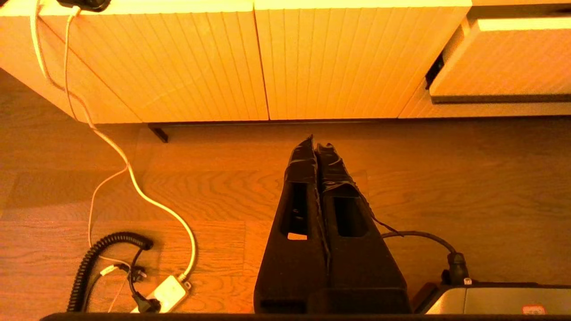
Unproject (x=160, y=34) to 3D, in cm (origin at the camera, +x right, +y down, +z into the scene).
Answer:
(-19.5, -20.7, 46.2)

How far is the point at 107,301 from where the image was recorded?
0.750 m

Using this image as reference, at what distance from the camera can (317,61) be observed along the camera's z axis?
0.529 metres

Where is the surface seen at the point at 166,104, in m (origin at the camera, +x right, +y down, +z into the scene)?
(-0.265, -0.137, 0.659)

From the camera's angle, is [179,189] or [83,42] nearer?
[83,42]

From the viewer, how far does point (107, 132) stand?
91.3 cm

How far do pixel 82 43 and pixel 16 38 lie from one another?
0.330 feet

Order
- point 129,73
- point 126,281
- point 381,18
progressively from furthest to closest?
point 126,281
point 129,73
point 381,18

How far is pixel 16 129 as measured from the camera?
941 mm

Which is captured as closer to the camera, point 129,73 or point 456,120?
point 129,73

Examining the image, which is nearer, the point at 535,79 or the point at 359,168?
the point at 535,79

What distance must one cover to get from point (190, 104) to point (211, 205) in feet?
0.968

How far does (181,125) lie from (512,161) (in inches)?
37.71

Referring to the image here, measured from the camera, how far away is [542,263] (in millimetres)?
699

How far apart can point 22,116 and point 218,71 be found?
0.838 metres

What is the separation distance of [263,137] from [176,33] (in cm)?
45.1

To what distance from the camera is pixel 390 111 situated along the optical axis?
698 millimetres

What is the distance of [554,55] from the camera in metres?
0.502

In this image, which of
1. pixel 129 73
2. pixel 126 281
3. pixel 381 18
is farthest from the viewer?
pixel 126 281

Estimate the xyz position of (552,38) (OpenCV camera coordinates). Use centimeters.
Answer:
(43.1, -20.5, 46.6)

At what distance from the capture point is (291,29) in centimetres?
45.6

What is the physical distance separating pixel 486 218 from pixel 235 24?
76.2 cm

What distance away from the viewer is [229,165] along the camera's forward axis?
2.804 ft
